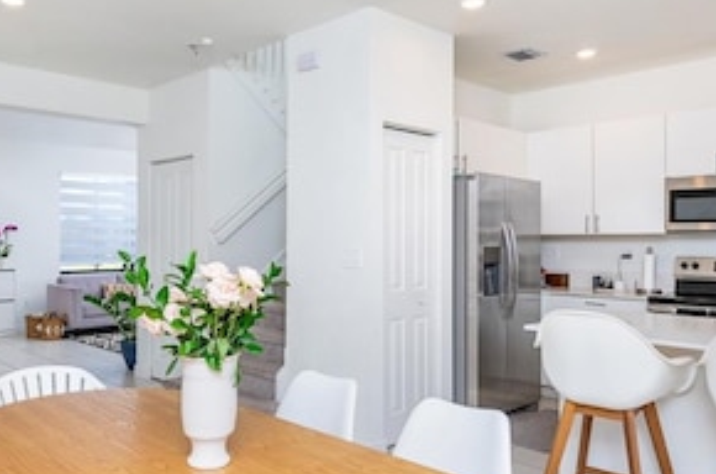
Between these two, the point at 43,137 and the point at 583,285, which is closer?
the point at 583,285

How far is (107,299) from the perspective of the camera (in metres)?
1.73

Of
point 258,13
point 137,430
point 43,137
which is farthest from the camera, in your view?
point 43,137

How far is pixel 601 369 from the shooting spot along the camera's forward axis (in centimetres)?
257

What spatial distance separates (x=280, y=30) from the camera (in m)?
4.08

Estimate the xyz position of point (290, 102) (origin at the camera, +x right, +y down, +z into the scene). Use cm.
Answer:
(-48, -89, 413)

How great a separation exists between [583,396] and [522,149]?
3.21 m

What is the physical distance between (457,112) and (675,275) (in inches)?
81.6

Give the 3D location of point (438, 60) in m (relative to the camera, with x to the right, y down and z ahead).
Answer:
(0.49, -1.14, 4.18)

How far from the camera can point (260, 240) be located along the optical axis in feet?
17.8

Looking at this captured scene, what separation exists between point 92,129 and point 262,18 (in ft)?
15.3

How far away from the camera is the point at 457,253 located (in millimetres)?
4451

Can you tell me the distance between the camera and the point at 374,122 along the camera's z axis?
147 inches

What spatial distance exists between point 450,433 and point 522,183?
3.47 meters

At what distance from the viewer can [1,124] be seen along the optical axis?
7.16 m

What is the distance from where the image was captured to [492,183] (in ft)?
15.1

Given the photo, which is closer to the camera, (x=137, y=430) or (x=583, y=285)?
(x=137, y=430)

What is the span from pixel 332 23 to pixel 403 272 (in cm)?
161

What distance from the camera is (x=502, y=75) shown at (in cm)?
538

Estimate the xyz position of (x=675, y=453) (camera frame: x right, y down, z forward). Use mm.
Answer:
(1344, 937, 2909)

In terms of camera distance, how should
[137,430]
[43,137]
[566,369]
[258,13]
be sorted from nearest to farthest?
[137,430] < [566,369] < [258,13] < [43,137]

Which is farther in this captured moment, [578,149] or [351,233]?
[578,149]

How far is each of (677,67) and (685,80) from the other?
12cm
